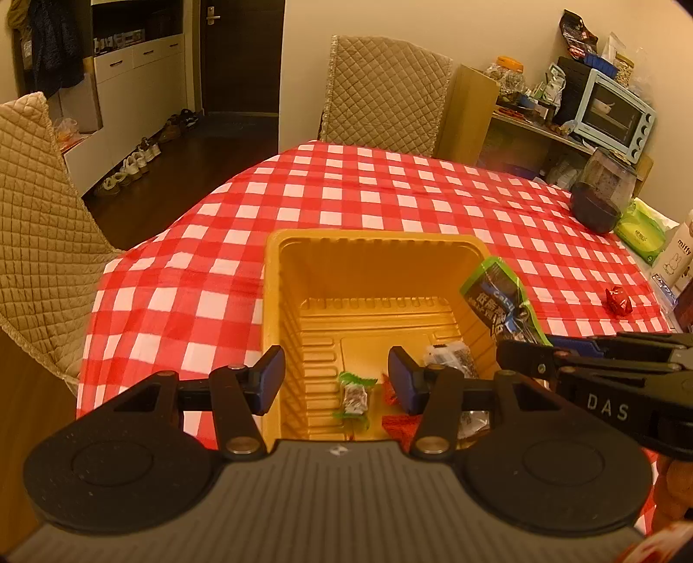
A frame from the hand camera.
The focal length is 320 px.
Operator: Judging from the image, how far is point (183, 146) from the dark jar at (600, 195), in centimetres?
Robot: 258.7
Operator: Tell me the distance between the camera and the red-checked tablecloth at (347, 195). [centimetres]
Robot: 45.3
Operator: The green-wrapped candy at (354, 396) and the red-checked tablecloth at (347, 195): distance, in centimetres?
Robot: 30.0
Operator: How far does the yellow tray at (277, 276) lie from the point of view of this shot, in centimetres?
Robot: 24.3
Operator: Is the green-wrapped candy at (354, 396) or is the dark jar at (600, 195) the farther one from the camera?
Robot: dark jar
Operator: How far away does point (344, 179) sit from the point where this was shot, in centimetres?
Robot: 49.2
